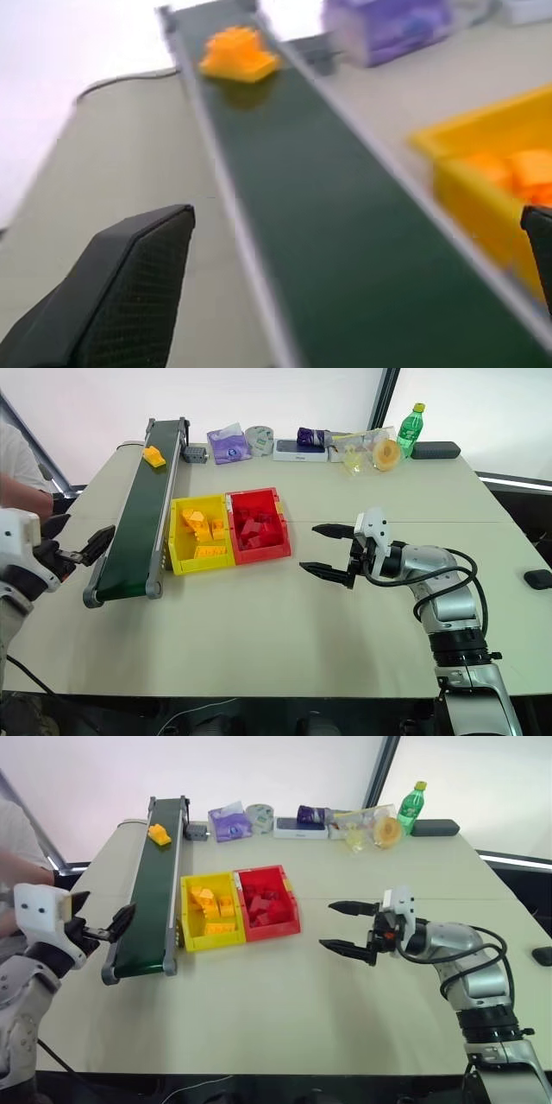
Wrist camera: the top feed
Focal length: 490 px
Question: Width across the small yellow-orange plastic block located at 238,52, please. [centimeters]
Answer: Approx. 6.4 cm.

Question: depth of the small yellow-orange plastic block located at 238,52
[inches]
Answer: Approx. 15.5 in.

